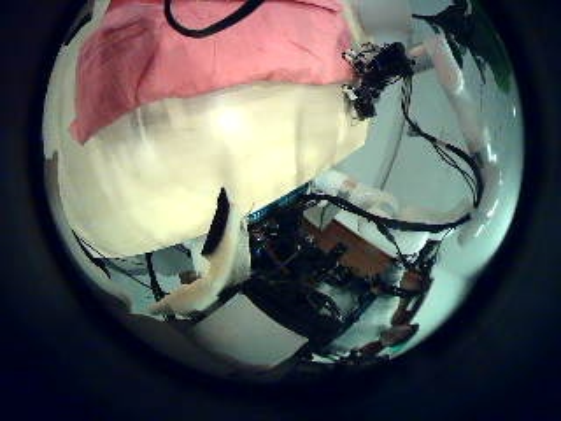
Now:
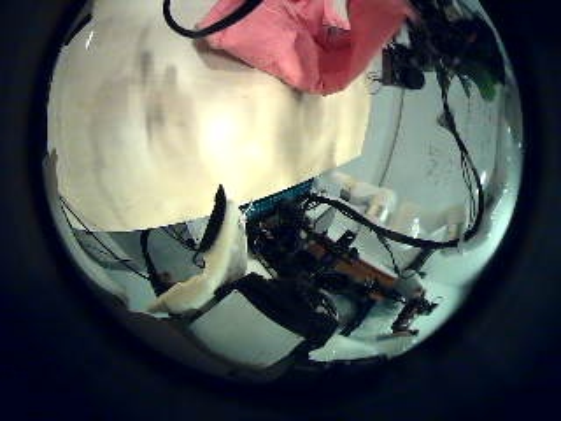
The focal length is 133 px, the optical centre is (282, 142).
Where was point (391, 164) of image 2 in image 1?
[401, 147]
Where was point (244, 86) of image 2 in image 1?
[188, 118]
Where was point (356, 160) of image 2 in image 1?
[363, 144]
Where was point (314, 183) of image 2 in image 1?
[312, 184]
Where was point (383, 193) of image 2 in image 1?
[383, 200]
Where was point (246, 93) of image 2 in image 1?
[192, 125]
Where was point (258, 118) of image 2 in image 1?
[216, 147]
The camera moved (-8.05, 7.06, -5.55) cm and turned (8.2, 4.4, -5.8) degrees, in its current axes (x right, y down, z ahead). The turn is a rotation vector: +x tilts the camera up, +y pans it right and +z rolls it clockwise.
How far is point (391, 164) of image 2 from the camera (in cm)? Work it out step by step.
Same point in image 1: (401, 147)
Lens distortion: too large to triangulate
Estimated depth ≈ 93.0 cm
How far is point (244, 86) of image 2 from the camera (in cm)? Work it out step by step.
Same point in image 1: (188, 118)
Lens distortion: too large to triangulate
Estimated depth ≈ 21.4 cm
